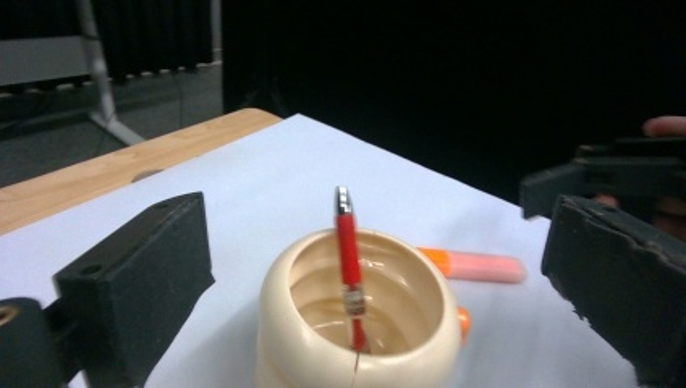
Next: the point at (233, 275) or the point at (201, 80), which is closer to the camera?

The point at (233, 275)

Hey, which is nearer the camera, the point at (196, 265) or the point at (25, 199)?

The point at (196, 265)

From where the camera stands, is the point at (196, 34) or the point at (457, 207) closer?

The point at (457, 207)

Give me the depth of the point at (387, 238). A rough figure will do. Don't use digits.

Two hundred nine millimetres

The point at (196, 265) from the point at (457, 207), distance? A rough figure will do. Don't use digits.

Three hundred ninety-one millimetres

Straight-line distance, the point at (387, 238) to the point at (201, 80)? A rough figure will do. Don't use digits.

Two thousand three hundred sixty millimetres

Using depth, how far is the point at (25, 199) from the point at (196, 34)? A rough figure will do. Don't use digits.

Two thousand three hundred sixteen millimetres

